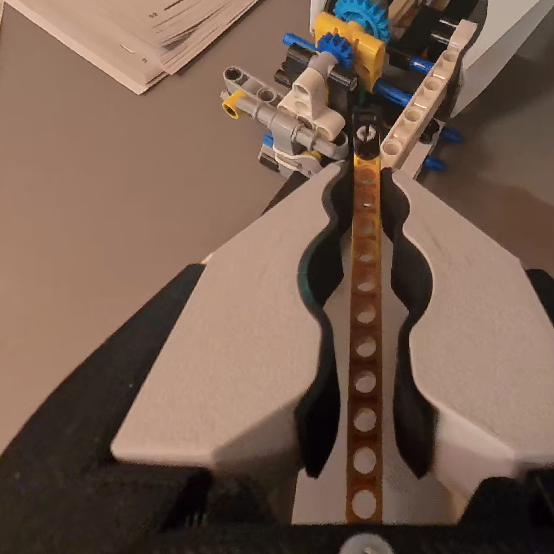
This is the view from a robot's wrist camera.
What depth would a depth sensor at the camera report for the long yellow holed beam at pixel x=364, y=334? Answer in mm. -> 125 millimeters.
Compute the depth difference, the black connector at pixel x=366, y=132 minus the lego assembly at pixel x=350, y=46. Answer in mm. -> -21 millimeters.
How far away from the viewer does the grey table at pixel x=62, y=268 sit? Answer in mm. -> 210 millimeters.
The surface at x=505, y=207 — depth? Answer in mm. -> 192 millimeters.
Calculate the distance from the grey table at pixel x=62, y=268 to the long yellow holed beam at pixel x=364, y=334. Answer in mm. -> 131 millimeters.
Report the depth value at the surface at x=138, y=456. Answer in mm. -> 72 millimeters.
